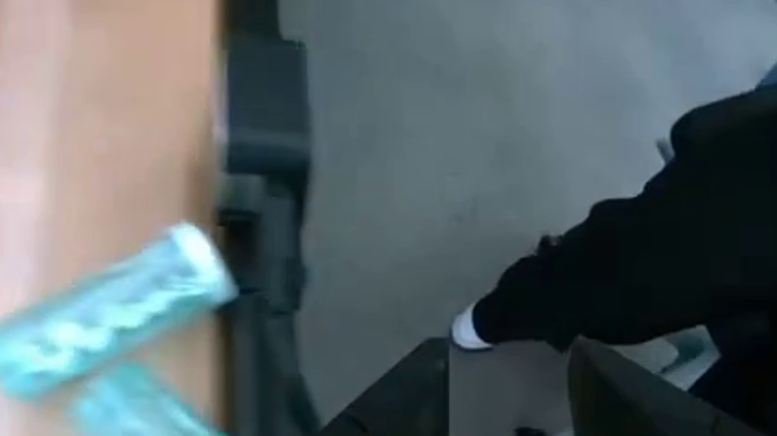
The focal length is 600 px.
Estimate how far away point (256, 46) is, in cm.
17.1
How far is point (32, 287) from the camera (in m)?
0.180
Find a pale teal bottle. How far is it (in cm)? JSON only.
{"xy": [144, 297], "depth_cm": 16.6}
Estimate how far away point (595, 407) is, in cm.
8.8
